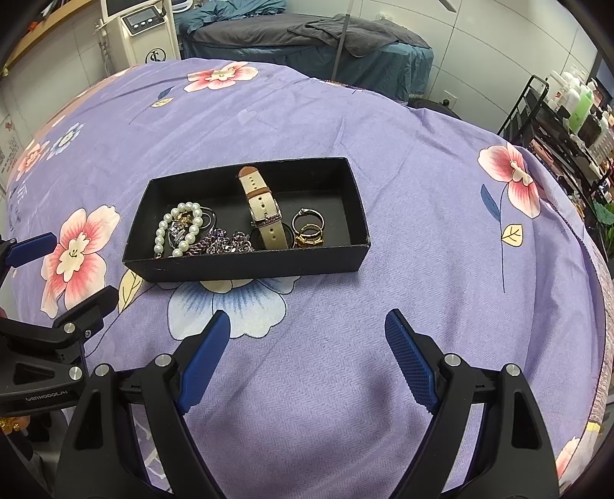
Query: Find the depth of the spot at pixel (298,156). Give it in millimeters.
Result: ~260 millimeters
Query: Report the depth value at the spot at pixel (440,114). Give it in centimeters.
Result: ~29.7 centimeters
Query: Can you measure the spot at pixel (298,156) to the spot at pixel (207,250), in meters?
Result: ~0.148 meters
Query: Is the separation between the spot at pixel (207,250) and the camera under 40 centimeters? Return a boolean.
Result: true
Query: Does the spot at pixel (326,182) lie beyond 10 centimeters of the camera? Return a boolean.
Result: true
